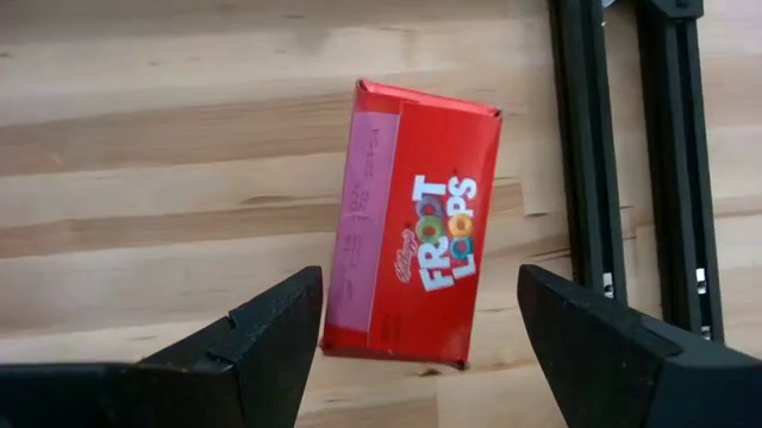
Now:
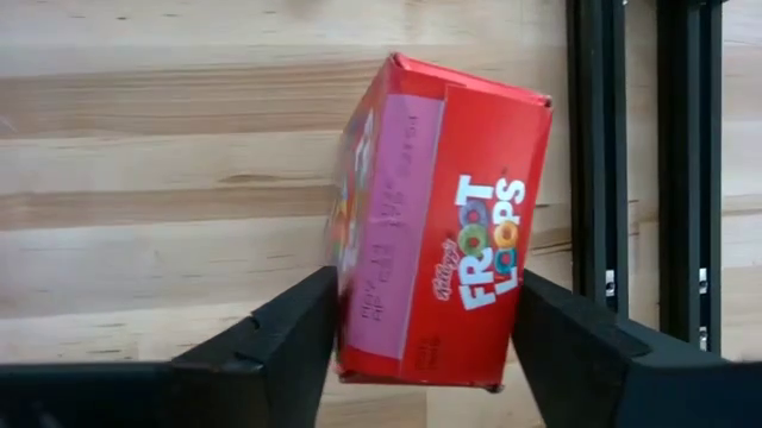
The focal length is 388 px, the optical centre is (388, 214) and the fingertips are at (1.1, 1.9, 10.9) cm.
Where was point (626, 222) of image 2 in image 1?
[620, 226]
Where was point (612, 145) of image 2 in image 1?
[601, 153]
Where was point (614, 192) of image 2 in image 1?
[606, 196]
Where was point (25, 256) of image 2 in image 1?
[71, 276]
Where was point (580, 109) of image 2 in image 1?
[569, 122]
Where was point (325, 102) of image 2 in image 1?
[333, 128]
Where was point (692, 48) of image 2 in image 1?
[671, 61]
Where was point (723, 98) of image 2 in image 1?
[707, 105]
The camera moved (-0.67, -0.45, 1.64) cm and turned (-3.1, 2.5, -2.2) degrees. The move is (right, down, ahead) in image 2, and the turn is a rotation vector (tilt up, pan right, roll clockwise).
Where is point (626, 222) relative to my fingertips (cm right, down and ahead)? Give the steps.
In image 1: (620, 226)
Lens distortion: small
Without the rotation = (620, 226) rotated by (3.1, -2.5, 2.2) degrees = (597, 213)
Disparity in x = 597 - 626 = -29 px
Pixels from centre = 597 - 388 = 209 px
Depth = (focal length * move right - pixels from centre * move ahead) / disparity = (388 * (-0.67) - 209 * 1.64) / (-29) = (-259.96 - 342.76) / (-29) = -602.72 / (-29) = 20.8 cm
Right of the camera ≈ 12.9 cm
Down from the camera ≈ 0.5 cm
From the fingertips = (right, down, depth) - fingertips = (12.9, 0.5, 20.8) - (1.1, 1.9, 10.9) = (11.8, -1.4, 9.9) cm
Is that point where the fingertips would close? no
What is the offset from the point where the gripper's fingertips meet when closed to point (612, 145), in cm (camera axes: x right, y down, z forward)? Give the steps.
In image 1: (601, 153)
Lens distortion: small
Without the rotation = (601, 153) rotated by (3.1, -2.5, 2.2) degrees = (584, 141)
Disparity in x = 584 - 612 = -28 px
Pixels from centre = 584 - 388 = 196 px
Depth = (focal length * move right - pixels from centre * move ahead) / disparity = (388 * (-0.67) - 196 * 1.64) / (-28) = (-259.96 - 321.44) / (-28) = -581.4 / (-28) = 20.8 cm
Right of the camera = (x - centre x) * depth / focal length = (612 - 388) * 20.8 / 388 = 12.0 cm
Down from the camera = (y - centre y) * depth / focal length = (145 - 214) * 20.8 / 388 = -3.7 cm
From the fingertips = (right, down, depth) - fingertips = (12.0, -3.7, 20.8) - (1.1, 1.9, 10.9) = (10.9, -5.6, 9.9) cm
Is that point where the fingertips would close? no
